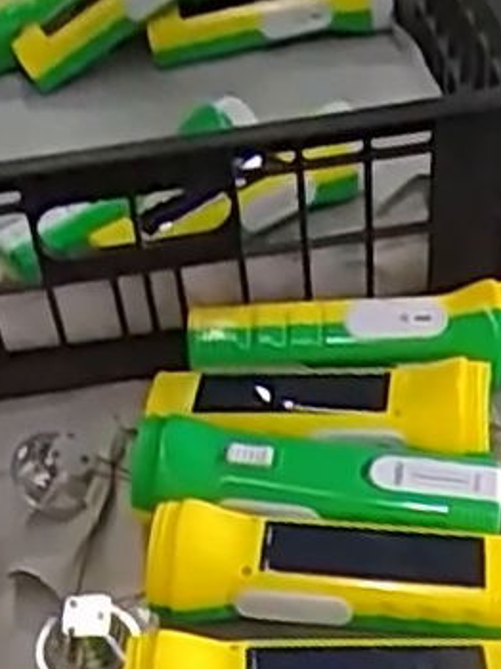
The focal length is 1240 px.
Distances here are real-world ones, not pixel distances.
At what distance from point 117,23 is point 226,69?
0.269 ft

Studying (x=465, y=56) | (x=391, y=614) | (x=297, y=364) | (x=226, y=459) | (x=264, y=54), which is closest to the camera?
(x=391, y=614)

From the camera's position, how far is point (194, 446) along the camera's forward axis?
56.0cm

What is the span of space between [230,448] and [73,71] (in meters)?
0.419

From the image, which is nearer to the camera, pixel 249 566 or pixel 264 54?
pixel 249 566

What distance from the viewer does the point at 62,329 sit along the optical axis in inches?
25.29

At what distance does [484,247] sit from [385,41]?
0.281m

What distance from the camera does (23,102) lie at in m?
0.861

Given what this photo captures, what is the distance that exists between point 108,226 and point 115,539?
0.617 feet

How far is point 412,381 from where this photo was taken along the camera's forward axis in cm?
58.4

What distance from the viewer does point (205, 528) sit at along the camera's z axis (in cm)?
52.1

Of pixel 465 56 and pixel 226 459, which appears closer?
pixel 226 459

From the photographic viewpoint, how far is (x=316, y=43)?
2.882ft

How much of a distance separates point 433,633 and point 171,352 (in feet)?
0.755

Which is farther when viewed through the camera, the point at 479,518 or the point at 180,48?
the point at 180,48

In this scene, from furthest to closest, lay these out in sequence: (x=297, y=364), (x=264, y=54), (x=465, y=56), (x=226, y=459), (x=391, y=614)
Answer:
(x=264, y=54), (x=465, y=56), (x=297, y=364), (x=226, y=459), (x=391, y=614)

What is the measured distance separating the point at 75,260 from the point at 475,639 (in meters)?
0.266

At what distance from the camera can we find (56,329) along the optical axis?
2.100 ft

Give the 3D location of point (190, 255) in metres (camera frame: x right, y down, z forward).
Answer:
(-0.030, -0.038, 0.622)

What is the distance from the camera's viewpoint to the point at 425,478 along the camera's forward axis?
548 mm

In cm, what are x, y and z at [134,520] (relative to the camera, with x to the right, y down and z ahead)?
(-5.5, 8.9, 58.6)

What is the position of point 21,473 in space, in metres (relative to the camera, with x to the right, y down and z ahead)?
(-0.113, 0.069, 0.611)

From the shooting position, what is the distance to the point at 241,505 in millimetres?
536
